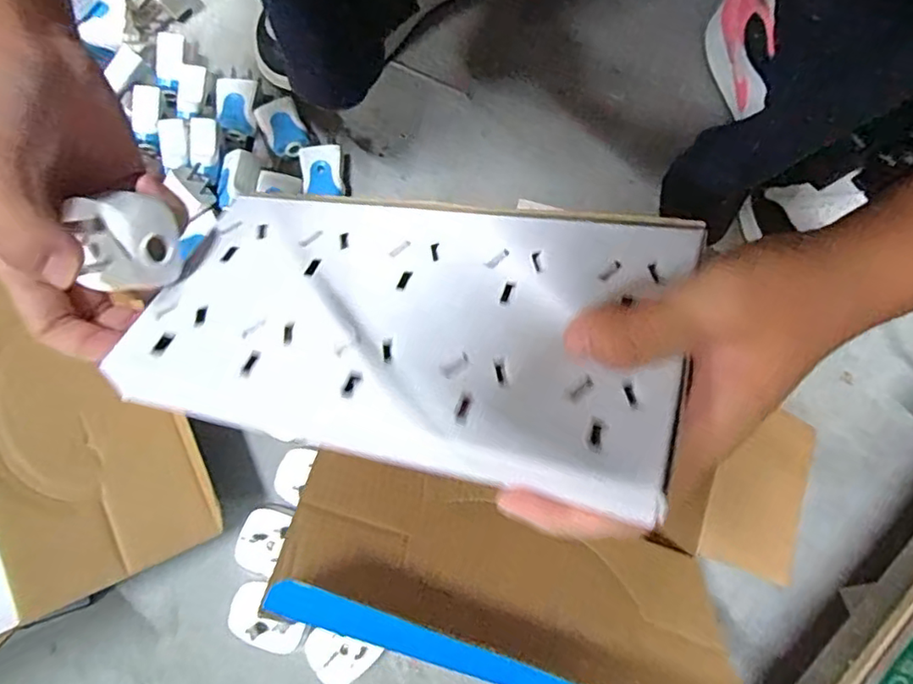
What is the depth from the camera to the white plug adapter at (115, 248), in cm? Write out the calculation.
Edge pixels: (61, 220), (178, 220)
Real size parallel to the image plane ≈ 4.7 cm
Size in the image = 178 - 61 = 117 px
Focal length ≈ 600 px
Depth = focal length × real size / size in the image = 600 × 4.7 / 117 = 24.1 cm
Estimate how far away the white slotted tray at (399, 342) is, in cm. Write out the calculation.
Edge pixels: (99, 364), (672, 459)
Real size parallel to the image plane ≈ 22.3 cm
Size in the image = √((672 - 99)² + (459 - 364)²) = 581 px
Depth = focal length × real size / size in the image = 600 × 22.3 / 581 = 23.0 cm
